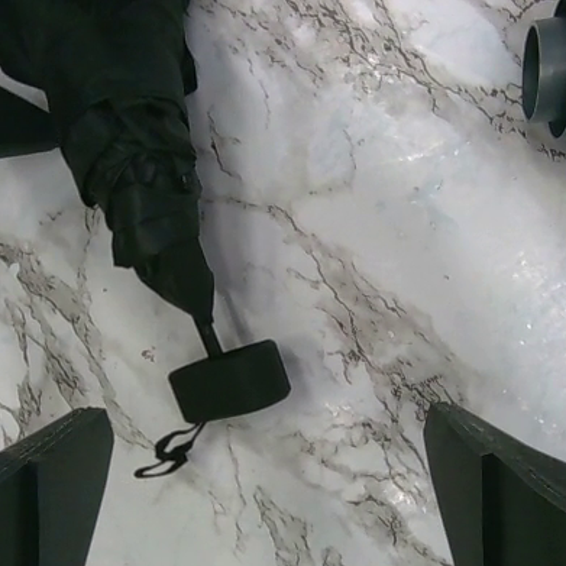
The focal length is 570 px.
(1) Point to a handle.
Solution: 229,382
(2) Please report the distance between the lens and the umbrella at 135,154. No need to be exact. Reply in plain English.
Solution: 0.20 meters or so.
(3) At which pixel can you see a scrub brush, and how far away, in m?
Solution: I can't see the scrub brush here.
